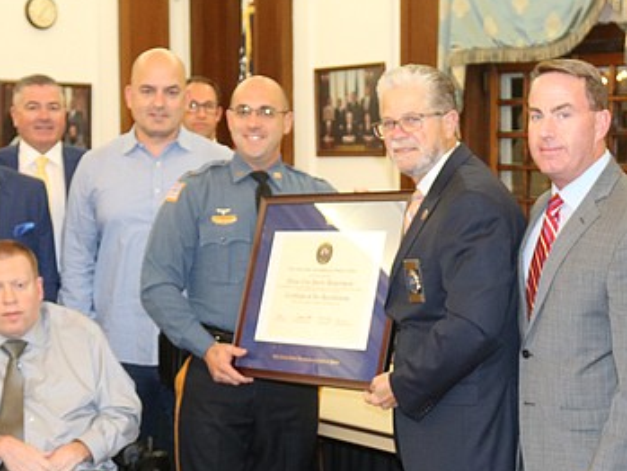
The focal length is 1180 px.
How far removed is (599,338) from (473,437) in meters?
0.47

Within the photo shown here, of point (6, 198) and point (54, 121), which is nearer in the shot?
point (6, 198)

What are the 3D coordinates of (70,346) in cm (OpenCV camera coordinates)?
(-74, 34, 367)

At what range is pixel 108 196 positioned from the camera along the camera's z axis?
4.58 meters

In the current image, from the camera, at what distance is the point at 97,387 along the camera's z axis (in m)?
3.65

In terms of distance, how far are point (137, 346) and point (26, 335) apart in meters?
0.86

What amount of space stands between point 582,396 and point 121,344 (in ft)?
7.23

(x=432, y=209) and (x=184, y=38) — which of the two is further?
(x=184, y=38)

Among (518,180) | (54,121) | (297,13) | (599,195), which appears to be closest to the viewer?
(599,195)

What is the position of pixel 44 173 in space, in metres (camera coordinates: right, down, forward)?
(-1.20, -0.27, 5.41)

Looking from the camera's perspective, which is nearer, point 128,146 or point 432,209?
point 432,209

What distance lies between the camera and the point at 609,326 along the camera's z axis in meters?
2.74

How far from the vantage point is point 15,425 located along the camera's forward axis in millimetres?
3553

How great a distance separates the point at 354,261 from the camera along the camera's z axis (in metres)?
3.50

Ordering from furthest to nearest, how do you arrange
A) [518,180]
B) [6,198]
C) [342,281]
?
[518,180], [6,198], [342,281]

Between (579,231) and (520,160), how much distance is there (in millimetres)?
5453

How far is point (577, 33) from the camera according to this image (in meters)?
7.33

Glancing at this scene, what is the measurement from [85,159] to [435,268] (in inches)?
84.6

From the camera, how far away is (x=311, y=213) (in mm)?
3640

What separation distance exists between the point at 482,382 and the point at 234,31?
7778mm

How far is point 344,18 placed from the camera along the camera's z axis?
9.31 metres

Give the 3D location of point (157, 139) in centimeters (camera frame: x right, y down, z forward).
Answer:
(-60, -37, 464)

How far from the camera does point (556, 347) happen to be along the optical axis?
9.19 ft
